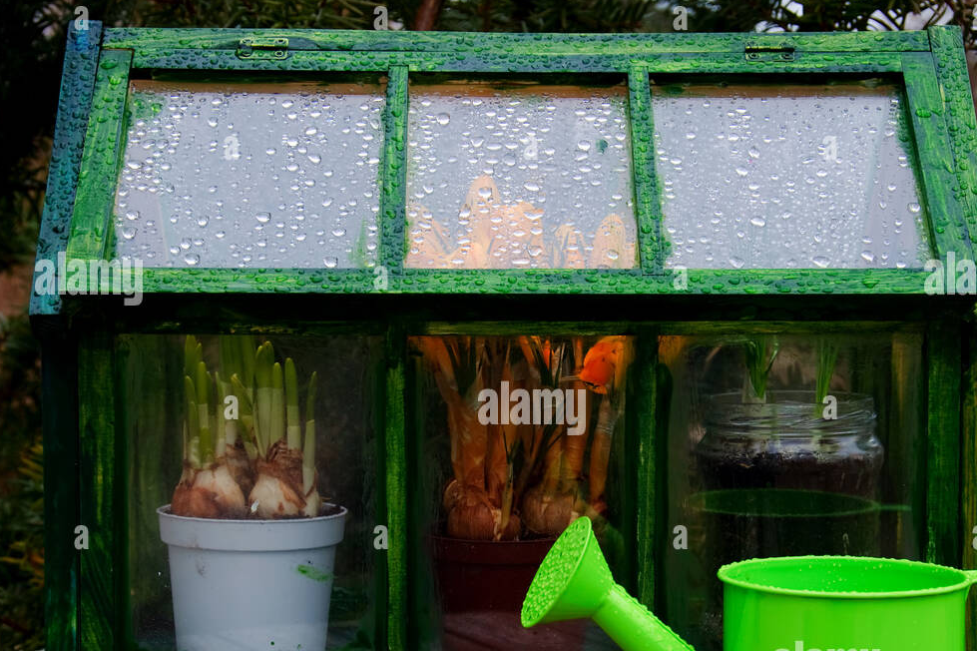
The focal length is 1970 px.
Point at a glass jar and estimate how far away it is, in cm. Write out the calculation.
Pixel: (783, 484)
Edges: (696, 642), (872, 398)
Size in the image = sqrt((872 - 696)^2 + (642 - 398)^2) = 301 px
True size: about 17.1 cm
Distance = focal length * true size / size in the image = 1970 * 17.1 / 301 = 111.9 cm
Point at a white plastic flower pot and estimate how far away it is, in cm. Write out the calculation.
Pixel: (250, 581)
Edges: (172, 584), (332, 580)
Size in the image = sqrt((332 - 172)^2 + (584 - 580)^2) = 160 px
True size: about 9.1 cm
Distance = focal length * true size / size in the image = 1970 * 9.1 / 160 = 112.0 cm
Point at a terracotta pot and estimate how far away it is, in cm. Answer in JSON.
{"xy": [494, 601], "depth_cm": 112.5}
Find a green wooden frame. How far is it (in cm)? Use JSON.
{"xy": [453, 303], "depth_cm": 108.6}
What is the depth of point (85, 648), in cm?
109.6
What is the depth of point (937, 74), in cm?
116.0
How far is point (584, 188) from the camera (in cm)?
111.8
